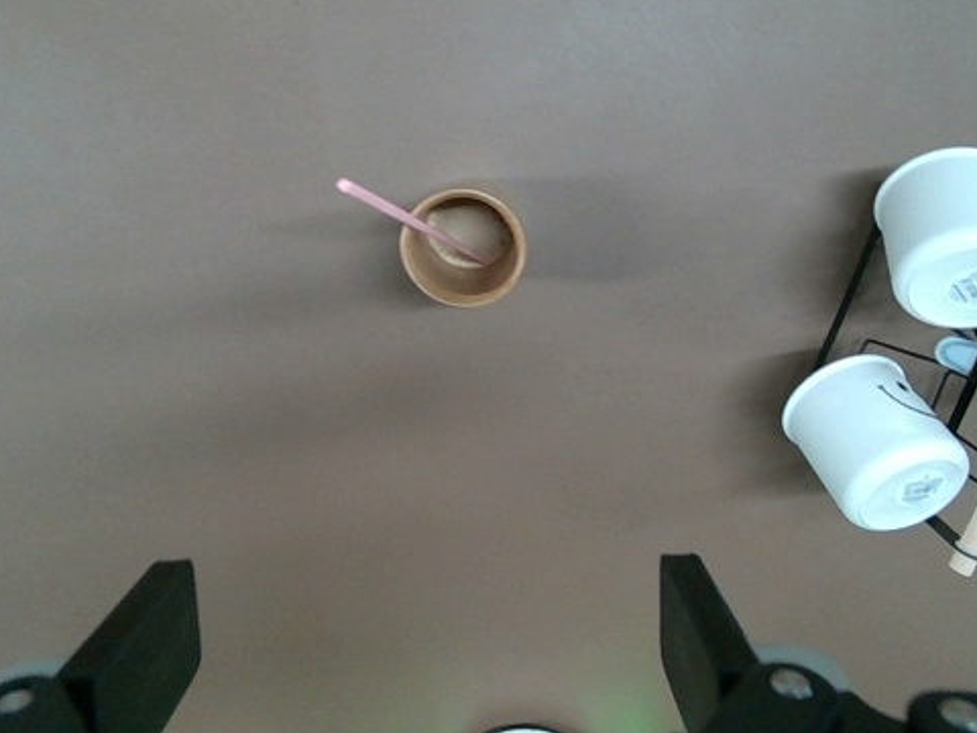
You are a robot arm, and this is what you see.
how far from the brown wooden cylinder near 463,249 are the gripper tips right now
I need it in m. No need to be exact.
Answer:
approximately 0.45 m
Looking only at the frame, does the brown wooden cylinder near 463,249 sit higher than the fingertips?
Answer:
yes
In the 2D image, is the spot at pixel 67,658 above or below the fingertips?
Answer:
below
